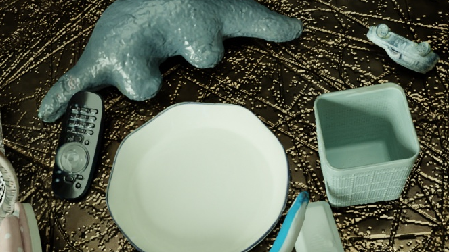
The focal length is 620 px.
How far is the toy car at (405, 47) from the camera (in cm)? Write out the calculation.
Endpoints: (366, 34), (436, 63)
Real size ~ 9.1 cm
Size in pixels = sqrt((436 - 366)**2 + (63 - 34)**2) = 76 px
Depth = focal length * real size / size in pixels = 620 * 9.1 / 76 = 74.2 cm
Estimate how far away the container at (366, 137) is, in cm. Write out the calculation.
Endpoints: (359, 87), (378, 201)
Real size ~ 12.2 cm
Size in pixels = sqrt((378 - 359)**2 + (201 - 87)**2) = 116 px
Depth = focal length * real size / size in pixels = 620 * 12.2 / 116 = 65.2 cm
